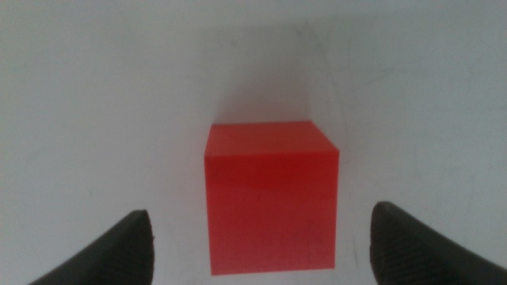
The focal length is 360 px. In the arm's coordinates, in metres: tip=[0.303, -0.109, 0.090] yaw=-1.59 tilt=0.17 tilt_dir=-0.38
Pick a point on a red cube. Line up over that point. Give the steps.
Red cube: pixel (269, 199)
Going straight down, the gripper lands at: (265, 215)
Error right in the picture ~ 0.002 m
Error up in the picture ~ 0.006 m
Picture right, in the arm's axes = (cos(yaw), sin(yaw)) = (cos(-1.59), sin(-1.59)) = (-0.019, -1.000)
Picture up, in the arm's axes = (-sin(yaw), cos(yaw)) = (1.000, -0.019)
Move = error right * picture right + error up * picture up = 0.002 * (-0.019, -1.000) + 0.006 * (1.000, -0.019) = (0.006, -0.002) m
Target = tip + move = (0.303, -0.109) + (0.006, -0.002) = (0.309, -0.111) m
Length of the move = sqrt(0.006**2 + (-0.002)**2) = 0.006 m
Lined up before the move (within 0.02 m)? 0.006 < 0.02, so yes
